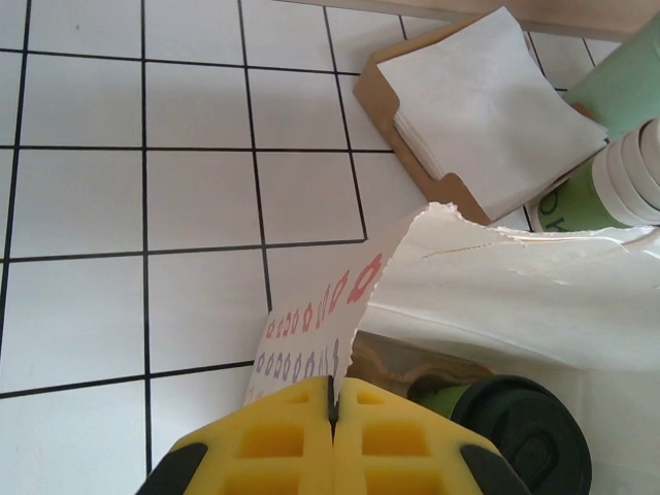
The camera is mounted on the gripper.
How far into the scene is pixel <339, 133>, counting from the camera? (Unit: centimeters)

around 43cm

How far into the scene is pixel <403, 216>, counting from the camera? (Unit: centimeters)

around 42cm

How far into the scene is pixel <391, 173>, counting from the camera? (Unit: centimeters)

around 43cm

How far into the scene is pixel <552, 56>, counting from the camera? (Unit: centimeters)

around 57cm

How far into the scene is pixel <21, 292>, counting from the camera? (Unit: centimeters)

around 31cm

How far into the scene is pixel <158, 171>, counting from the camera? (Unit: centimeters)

around 37cm

